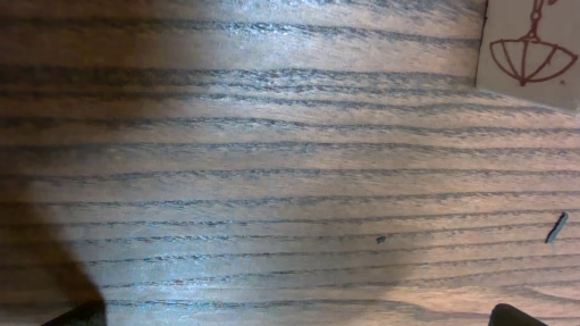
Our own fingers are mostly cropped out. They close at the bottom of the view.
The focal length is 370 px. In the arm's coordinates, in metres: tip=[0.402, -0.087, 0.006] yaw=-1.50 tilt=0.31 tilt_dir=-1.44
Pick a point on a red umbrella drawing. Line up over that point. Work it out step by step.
Red umbrella drawing: at (534, 60)
Where the gripper would land: (270, 282)
Gap right in the picture ~ 0.057 m
Gap up in the picture ~ 0.063 m
Picture right, in the arm's axes = (cos(yaw), sin(yaw)) = (cos(-1.50), sin(-1.50)) = (0.071, -0.997)
Picture up, in the arm's axes = (-sin(yaw), cos(yaw)) = (0.997, 0.071)
Move = gap right * picture right + gap up * picture up = 0.057 * (0.071, -0.997) + 0.063 * (0.997, 0.071) = (0.067, -0.052) m
Goal = tip + move = (0.402, -0.087) + (0.067, -0.052) = (0.469, -0.139) m
Length of the move = sqrt(0.067**2 + (-0.052)**2) = 0.085 m
Lined up to begin with (within 0.02 m)? 0.085 >= 0.02, so no
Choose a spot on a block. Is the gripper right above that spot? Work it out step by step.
Block: at (564, 60)
Where the gripper would land: (270, 282)
Gap right in the picture ~ 0.057 m
Gap up in the picture ~ 0.064 m
Picture right, in the arm's axes = (cos(yaw), sin(yaw)) = (cos(-1.50), sin(-1.50)) = (0.071, -0.997)
Picture up, in the arm's axes = (-sin(yaw), cos(yaw)) = (0.997, 0.071)
Move = gap right * picture right + gap up * picture up = 0.057 * (0.071, -0.997) + 0.064 * (0.997, 0.071) = (0.068, -0.052) m
Goal = tip + move = (0.402, -0.087) + (0.068, -0.052) = (0.470, -0.139) m
Length of the move = sqrt(0.068**2 + (-0.052)**2) = 0.086 m
Lined up (within 0.02 m)? 0.086 >= 0.02, so no
